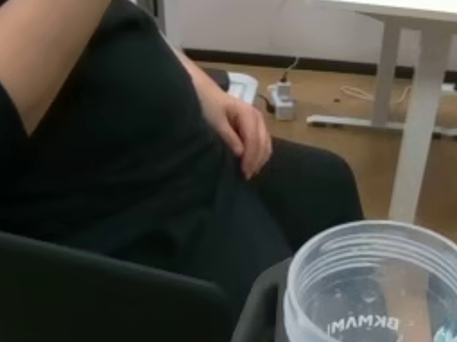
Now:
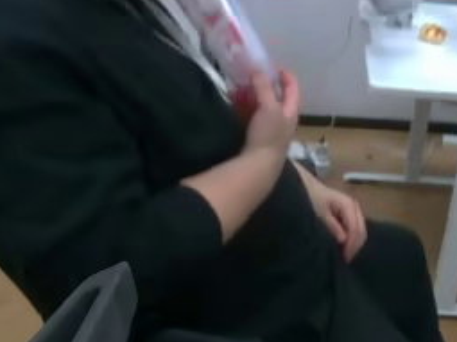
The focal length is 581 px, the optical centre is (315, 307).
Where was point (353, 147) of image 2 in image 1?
[321, 90]
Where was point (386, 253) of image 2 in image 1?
[307, 179]
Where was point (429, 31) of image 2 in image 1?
out of view
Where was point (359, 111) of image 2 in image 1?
[331, 54]
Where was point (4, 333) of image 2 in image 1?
out of view
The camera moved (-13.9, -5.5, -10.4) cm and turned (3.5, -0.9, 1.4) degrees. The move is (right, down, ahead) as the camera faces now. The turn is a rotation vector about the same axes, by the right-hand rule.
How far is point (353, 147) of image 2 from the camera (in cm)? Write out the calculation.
Same point in image 1: (321, 90)
Lens distortion: small
Without the rotation = (321, 90) rotated by (-3.5, 0.9, -1.4) degrees = (325, 129)
Shift in x = 325 - 353 = -28 px
Pixels from centre = 325 - 315 = 10 px
Depth = (focal length * move right - pixels from centre * move ahead) / shift = (581 * (-13.9) - 10 * (-10.4)) / (-28) = (-8075.9 - (-104)) / (-28) = -7971.9 / (-28) = 284.7 cm
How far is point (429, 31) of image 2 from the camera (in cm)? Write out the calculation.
Same point in image 1: out of view, so can't triangulate
Estimated depth ≈ 170.8 cm
